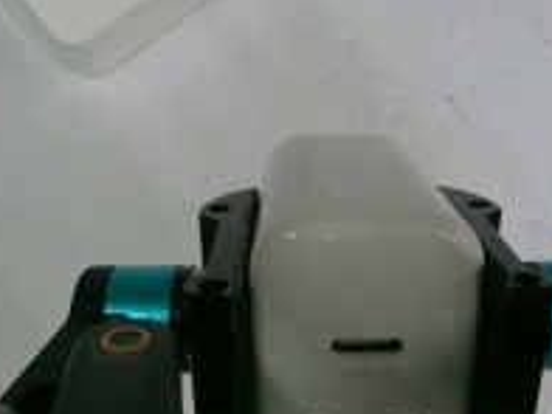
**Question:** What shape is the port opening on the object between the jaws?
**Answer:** A narrow slot with rounded ends

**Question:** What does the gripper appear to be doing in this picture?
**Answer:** It appears to be gripping a white charger between its black jaws.

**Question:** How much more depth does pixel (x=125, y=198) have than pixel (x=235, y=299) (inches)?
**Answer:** 5.7

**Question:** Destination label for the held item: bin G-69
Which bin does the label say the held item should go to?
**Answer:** The held item should go to bin G-69.

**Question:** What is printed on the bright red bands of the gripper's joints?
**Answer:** The shiny bands on the gripper are teal, not red, and no printing is visible on them.

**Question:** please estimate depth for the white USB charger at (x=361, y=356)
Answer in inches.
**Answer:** 3.3

